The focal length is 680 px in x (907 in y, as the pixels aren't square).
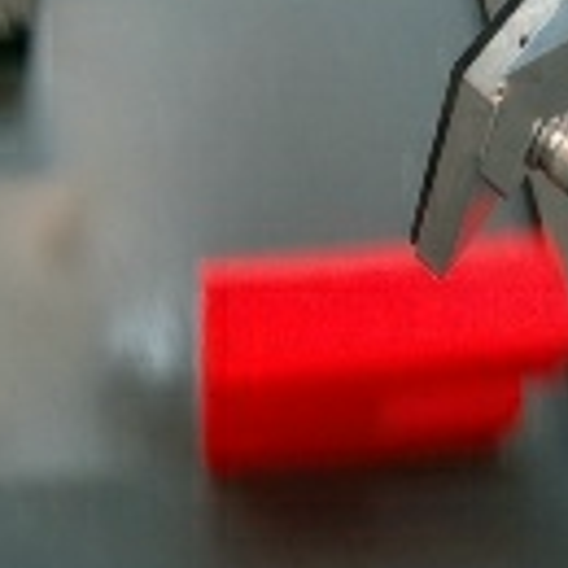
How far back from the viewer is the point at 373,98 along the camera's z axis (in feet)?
0.959

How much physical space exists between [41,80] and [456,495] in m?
0.200

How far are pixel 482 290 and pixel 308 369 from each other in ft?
0.171

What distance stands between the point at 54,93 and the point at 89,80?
15 mm

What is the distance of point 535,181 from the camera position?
0.896 ft

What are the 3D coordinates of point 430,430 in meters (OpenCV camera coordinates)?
(0.045, 0.033, 0.218)

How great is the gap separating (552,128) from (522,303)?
8.9cm

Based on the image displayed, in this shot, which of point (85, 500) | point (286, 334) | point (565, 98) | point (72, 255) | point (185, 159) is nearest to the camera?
point (565, 98)

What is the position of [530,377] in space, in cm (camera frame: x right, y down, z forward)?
(6.7, 1.9, 19.2)

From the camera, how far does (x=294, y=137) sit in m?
0.280

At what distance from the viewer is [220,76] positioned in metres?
0.288

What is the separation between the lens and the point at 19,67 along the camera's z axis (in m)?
0.278

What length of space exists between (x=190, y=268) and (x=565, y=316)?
0.422 feet

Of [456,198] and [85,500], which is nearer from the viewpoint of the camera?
[456,198]

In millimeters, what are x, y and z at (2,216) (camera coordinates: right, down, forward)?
(-107, -19, 252)

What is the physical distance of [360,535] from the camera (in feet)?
0.635

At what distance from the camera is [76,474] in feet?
0.728

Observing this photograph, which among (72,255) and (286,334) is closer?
(286,334)

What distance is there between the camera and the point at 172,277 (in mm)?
251

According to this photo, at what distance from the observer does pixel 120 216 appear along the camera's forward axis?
258 millimetres

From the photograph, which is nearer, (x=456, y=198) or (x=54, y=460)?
(x=456, y=198)

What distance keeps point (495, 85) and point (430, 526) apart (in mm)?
117

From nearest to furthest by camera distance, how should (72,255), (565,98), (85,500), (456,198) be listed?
1. (565,98)
2. (456,198)
3. (85,500)
4. (72,255)
